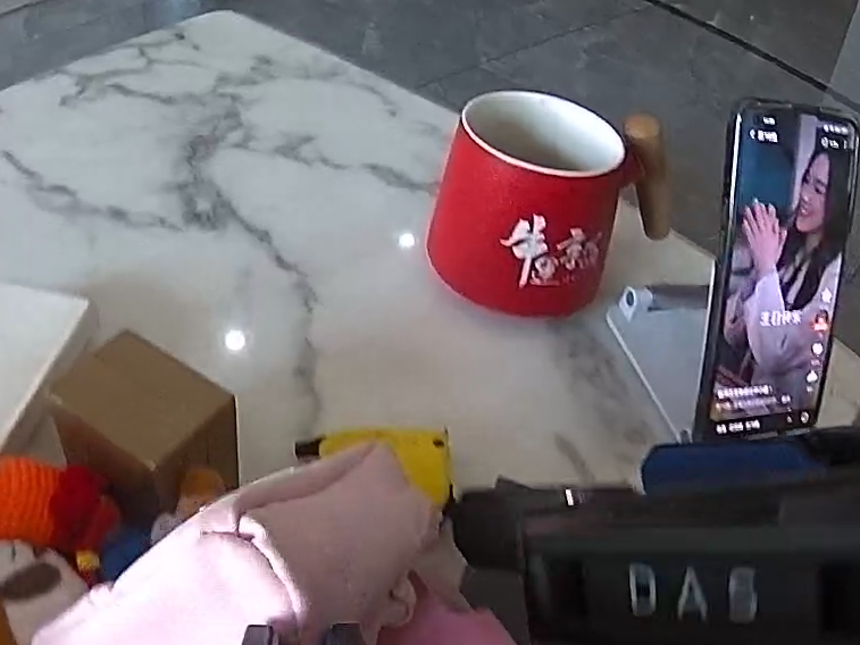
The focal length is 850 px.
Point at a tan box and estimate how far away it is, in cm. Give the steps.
Location: (132, 416)
Endpoints: (105, 476), (200, 375)
Span in pixels = sqrt((200 - 105)^2 + (476 - 375)^2) = 139 px
True span: about 5.1 cm
Depth = focal length * true span / span in pixels = 850 * 5.1 / 139 = 31.2 cm
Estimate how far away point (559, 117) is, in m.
0.405
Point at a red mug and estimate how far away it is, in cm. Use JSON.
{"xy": [535, 169], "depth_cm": 35.6}
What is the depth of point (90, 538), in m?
0.285
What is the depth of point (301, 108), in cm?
55.9
